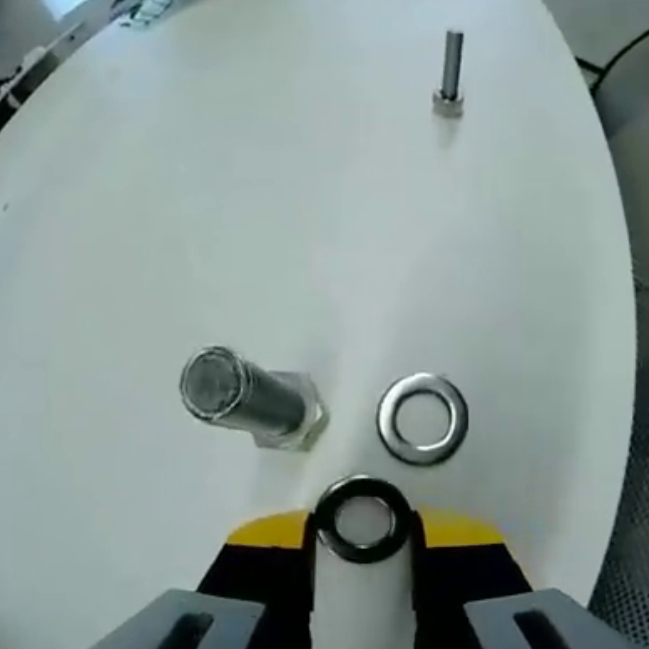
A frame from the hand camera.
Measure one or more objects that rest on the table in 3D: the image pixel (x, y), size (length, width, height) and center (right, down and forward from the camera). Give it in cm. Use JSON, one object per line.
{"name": "silver metal bolt", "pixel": [219, 387], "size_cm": [2.6, 2.5, 6.9], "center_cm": [-1.8, 2.7, 11.3]}

